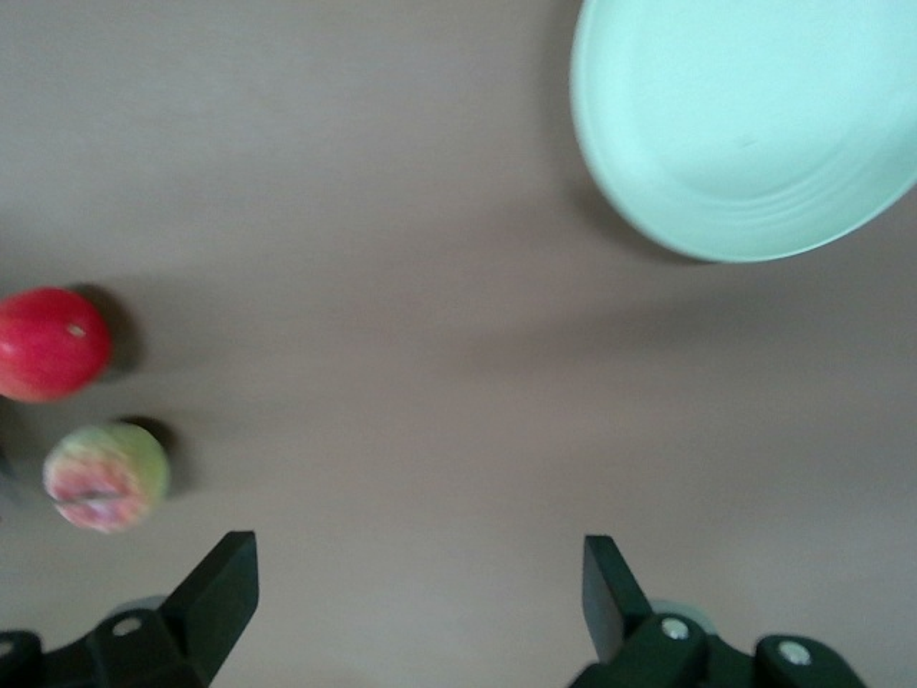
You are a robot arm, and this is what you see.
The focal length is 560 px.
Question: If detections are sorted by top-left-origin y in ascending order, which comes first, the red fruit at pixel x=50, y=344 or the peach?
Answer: the red fruit

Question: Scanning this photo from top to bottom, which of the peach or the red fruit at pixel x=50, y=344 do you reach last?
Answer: the peach

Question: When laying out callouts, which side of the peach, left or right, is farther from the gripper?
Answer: left

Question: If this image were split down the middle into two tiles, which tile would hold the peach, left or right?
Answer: left

